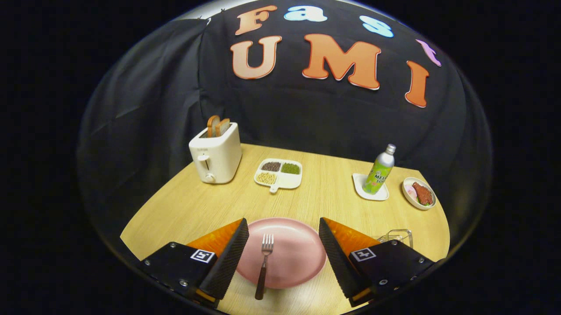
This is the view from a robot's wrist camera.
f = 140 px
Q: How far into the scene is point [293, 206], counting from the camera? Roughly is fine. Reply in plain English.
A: Measured from the camera, point [293, 206] is 39 centimeters away.
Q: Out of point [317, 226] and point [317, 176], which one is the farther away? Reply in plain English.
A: Of the two, point [317, 226] and point [317, 176], the farther is point [317, 176].
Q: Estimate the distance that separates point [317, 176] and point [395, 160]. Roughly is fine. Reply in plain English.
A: A straight line from point [317, 176] to point [395, 160] would be 53 centimeters long.
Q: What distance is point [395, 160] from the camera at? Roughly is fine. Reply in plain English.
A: The estimated depth of point [395, 160] from the camera is 64 centimeters.
